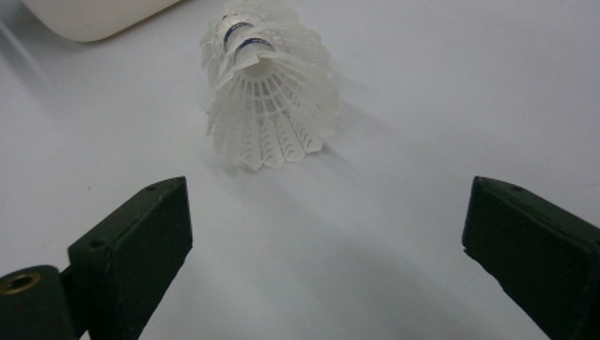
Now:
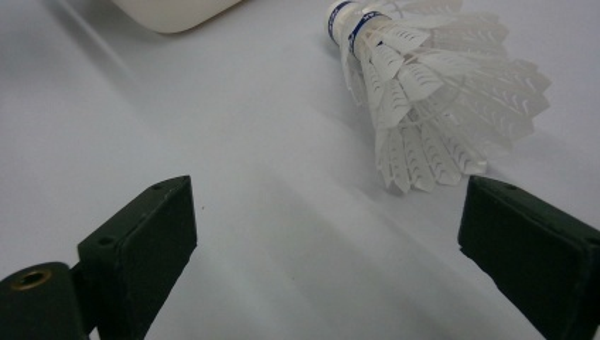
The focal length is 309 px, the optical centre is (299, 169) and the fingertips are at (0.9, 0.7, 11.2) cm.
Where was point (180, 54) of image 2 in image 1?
[94, 61]
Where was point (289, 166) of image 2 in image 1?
[168, 152]
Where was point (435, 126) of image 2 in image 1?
[287, 115]
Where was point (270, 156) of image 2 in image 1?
[155, 145]
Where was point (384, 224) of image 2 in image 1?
[234, 196]
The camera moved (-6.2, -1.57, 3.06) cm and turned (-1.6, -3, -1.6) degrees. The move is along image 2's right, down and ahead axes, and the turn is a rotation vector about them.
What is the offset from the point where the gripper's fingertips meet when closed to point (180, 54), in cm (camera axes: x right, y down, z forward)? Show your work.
Match in image 1: (94, 61)
Lens distortion: small
With the camera's turn undone = (94, 61) rotated by (1.6, 3, 1.6) degrees = (118, 50)
Shift in x = 118 - 180 = -62 px
Pixels from centre = 118 - 299 = -181 px
Depth = (focal length * move right - pixels from centre * move ahead) / shift = (309 * (-6.2) - (-181) * 3.06) / (-62) = (-1915.8 - (-553.86)) / (-62) = -1361.94 / (-62) = 22.0 cm
Right of the camera = (x - centre x) * depth / focal length = (180 - 299) * 22.0 / 309 = -8.5 cm
Down from the camera = (y - centre y) * depth / focal length = (54 - 169) * 22.0 / 309 = -8.2 cm
Offset = (right, down, depth) - fingertips = (-8.5, -8.2, 22.0) - (0.9, 0.7, 11.2) = (-9.4, -8.9, 10.8) cm
Between the fingers? no
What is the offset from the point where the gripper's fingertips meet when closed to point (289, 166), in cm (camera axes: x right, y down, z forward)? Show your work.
Match in image 1: (168, 152)
Lens distortion: small
With the camera's turn undone = (168, 152) rotated by (1.6, 3, 1.6) degrees = (187, 140)
Shift in x = 187 - 289 = -102 px
Pixels from centre = 187 - 299 = -112 px
Depth = (focal length * move right - pixels from centre * move ahead) / shift = (309 * (-6.2) - (-112) * 3.06) / (-102) = (-1915.8 - (-342.72)) / (-102) = -1573.08 / (-102) = 15.4 cm
Right of the camera = (x - centre x) * depth / focal length = (289 - 299) * 15.4 / 309 = -0.5 cm
Down from the camera = (y - centre y) * depth / focal length = (166 - 169) * 15.4 / 309 = -0.1 cm
Offset = (right, down, depth) - fingertips = (-0.5, -0.1, 15.4) - (0.9, 0.7, 11.2) = (-1.4, -0.8, 4.2) cm
Between the fingers? no
